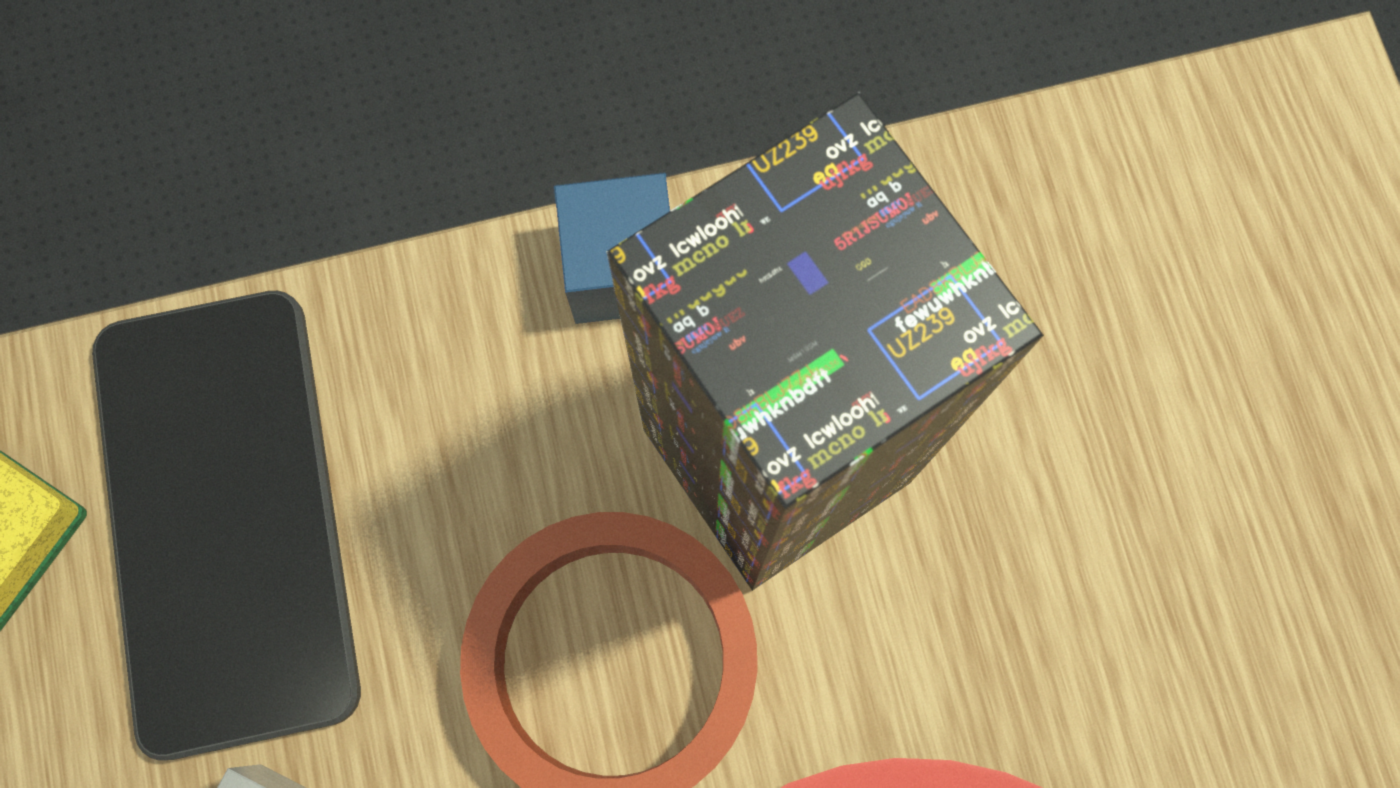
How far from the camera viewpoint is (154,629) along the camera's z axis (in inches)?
18.01

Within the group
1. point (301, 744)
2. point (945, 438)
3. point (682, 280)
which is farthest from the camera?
point (301, 744)

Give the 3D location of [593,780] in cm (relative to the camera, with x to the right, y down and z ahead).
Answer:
(-3.4, 12.5, 43.0)

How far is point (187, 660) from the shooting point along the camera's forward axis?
455mm

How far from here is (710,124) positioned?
1266 millimetres

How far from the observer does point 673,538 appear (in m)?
0.449

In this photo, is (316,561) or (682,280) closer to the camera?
(682,280)

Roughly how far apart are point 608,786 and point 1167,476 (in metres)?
0.225

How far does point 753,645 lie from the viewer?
440 millimetres

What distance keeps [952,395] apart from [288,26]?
115.8 centimetres

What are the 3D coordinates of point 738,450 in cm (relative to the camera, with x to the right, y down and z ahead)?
(0.8, 1.2, 29.2)

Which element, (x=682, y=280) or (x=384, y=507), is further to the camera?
(x=384, y=507)

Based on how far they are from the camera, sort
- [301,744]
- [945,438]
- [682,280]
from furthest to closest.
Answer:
[301,744], [945,438], [682,280]

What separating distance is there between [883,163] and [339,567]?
26.1 centimetres

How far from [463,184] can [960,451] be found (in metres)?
0.862

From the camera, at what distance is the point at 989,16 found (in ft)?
4.238

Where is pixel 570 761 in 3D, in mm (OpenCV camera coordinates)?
(-44, 126, 455)

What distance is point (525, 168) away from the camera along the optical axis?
1256 millimetres

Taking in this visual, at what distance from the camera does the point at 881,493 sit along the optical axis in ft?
1.402

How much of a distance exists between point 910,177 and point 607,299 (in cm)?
18.8

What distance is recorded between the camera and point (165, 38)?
1.288m

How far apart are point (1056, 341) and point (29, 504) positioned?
0.365m

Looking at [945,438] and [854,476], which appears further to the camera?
[945,438]
